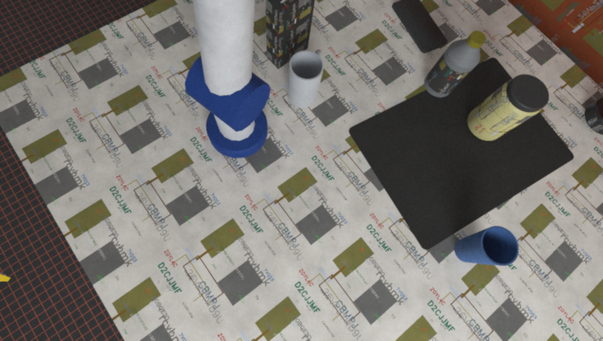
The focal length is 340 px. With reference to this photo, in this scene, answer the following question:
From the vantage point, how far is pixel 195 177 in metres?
0.67

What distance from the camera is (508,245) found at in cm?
58.9

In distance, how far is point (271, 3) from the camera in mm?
604

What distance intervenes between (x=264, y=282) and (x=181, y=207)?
0.21 meters

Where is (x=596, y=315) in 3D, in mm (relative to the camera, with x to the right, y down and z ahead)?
(570, 280, 651)

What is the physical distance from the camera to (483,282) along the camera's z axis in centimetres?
65.4

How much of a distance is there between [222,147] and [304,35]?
0.990ft

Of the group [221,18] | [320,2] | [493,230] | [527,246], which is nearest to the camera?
[221,18]

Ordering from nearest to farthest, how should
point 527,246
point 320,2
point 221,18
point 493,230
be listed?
1. point 221,18
2. point 493,230
3. point 527,246
4. point 320,2

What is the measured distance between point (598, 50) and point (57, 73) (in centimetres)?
133.7

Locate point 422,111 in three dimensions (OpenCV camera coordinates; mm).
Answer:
(270, -131, 756)

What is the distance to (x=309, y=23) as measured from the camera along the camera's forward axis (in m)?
0.70

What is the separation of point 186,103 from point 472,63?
0.58 m

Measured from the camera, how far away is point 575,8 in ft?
2.95

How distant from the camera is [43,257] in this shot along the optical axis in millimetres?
1209

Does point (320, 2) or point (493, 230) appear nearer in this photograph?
point (493, 230)

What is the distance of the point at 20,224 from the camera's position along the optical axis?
1.24 meters

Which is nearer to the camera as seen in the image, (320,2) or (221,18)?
(221,18)

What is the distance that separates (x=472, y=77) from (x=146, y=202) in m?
0.77

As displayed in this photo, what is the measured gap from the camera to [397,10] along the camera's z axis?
82.9cm

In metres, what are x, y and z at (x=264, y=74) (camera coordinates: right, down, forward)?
(-0.082, -0.213, 0.754)

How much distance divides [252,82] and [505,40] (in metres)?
0.69

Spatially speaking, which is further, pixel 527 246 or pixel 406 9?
pixel 406 9
